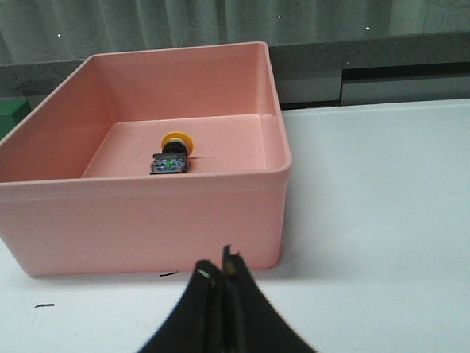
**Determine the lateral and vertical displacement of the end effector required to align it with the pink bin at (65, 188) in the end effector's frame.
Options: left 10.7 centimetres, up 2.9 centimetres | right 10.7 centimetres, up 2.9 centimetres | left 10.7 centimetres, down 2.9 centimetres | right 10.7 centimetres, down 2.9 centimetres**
left 10.7 centimetres, down 2.9 centimetres

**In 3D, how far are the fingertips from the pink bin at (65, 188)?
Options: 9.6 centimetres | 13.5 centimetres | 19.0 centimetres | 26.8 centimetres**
19.0 centimetres

